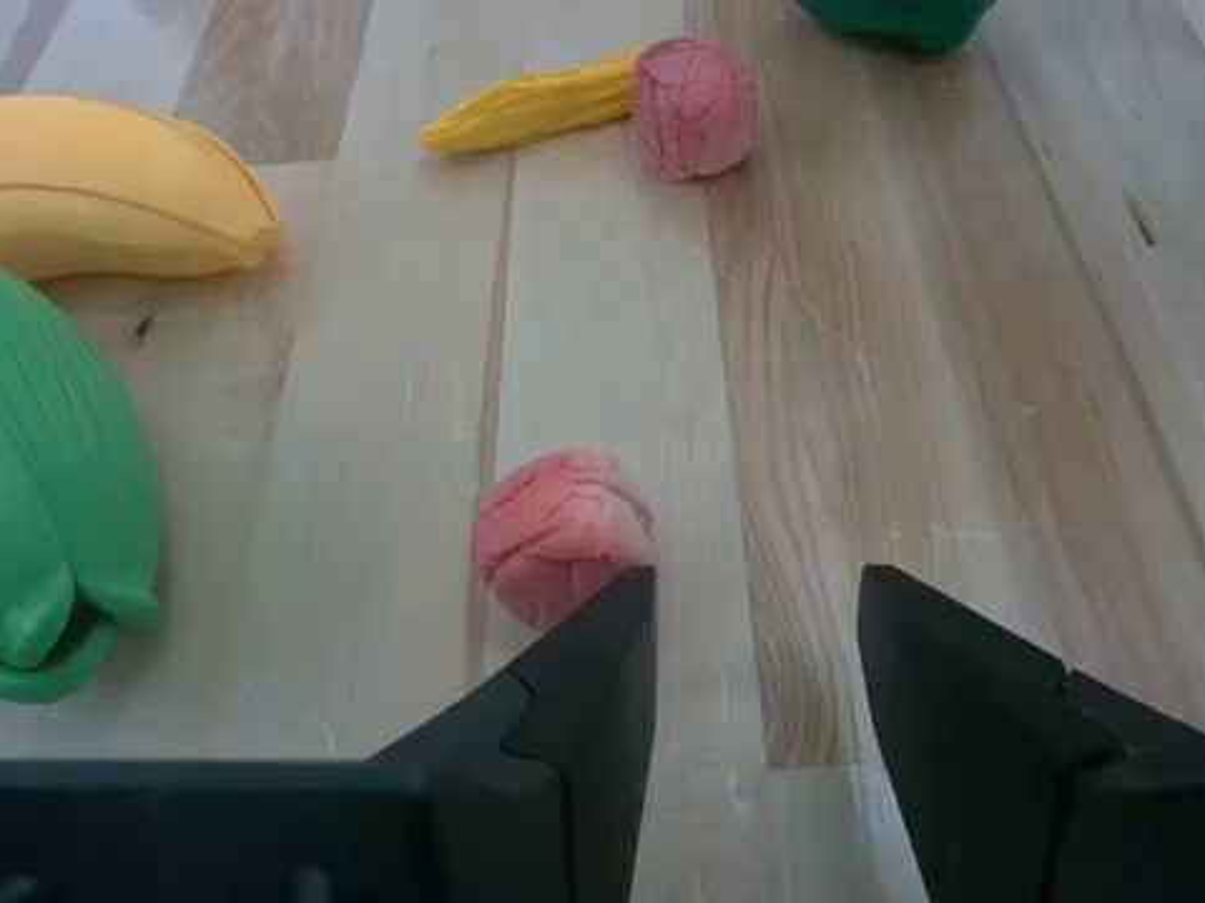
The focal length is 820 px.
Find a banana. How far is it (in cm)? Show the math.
Position in the image: (74, 186)
Endpoints: (79, 99), (79, 272)
Apparent size = 272 - 99 = 173 px
Physical size ≈ 3.4 cm
Distance = focal length × physical size / apparent size = 820 × 3.4 / 173 = 16.1 cm
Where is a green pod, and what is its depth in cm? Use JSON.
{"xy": [18, 505], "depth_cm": 11.3}
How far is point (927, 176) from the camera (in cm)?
18.7
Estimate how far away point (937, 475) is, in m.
0.15
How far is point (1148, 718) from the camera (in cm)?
6.6
